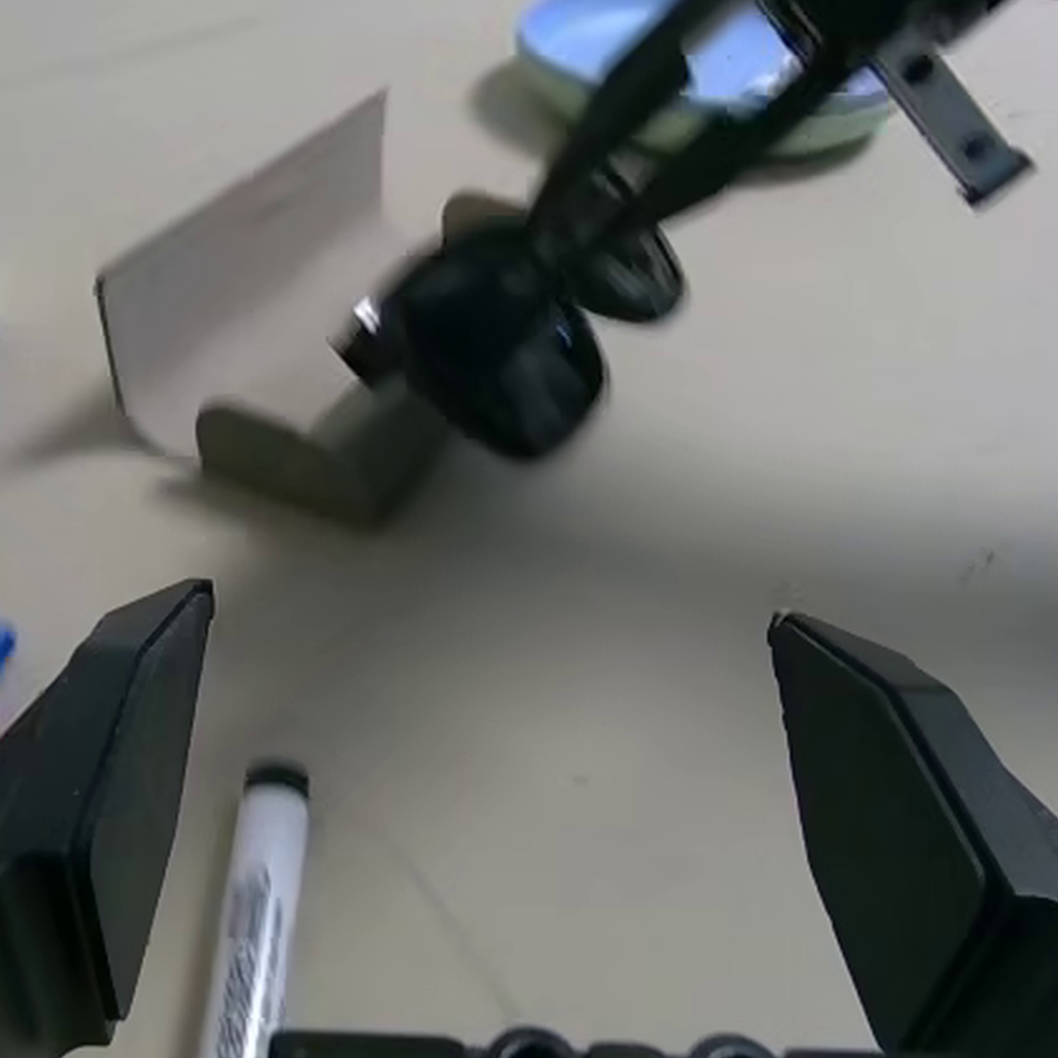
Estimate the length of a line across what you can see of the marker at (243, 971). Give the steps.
Real size ≈ 1.3 cm
Opposite edges: (215, 967), (284, 978)
Size in the image = √((284 - 215)² + (978 - 967)²) = 70 px
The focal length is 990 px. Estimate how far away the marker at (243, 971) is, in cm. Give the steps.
Depth = focal length · real size / size in the image = 990 · 1.3 / 70 = 18.4 cm
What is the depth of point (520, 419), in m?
0.23
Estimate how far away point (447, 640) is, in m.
0.25
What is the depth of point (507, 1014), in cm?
18.4
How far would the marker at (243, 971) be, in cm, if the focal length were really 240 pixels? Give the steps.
Depth = focal length · real size / size in the image = 240 · 1.3 / 70 = 4.5 cm
